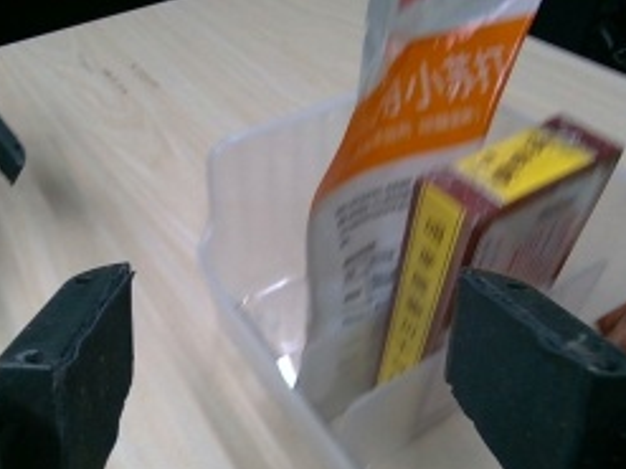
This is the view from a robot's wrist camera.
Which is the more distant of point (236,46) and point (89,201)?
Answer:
point (236,46)
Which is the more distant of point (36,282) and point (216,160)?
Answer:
point (36,282)
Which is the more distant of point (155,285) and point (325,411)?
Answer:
point (155,285)
